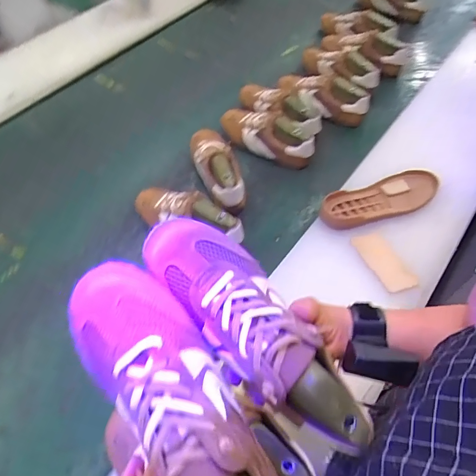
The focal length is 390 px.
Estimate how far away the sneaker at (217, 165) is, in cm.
91.2
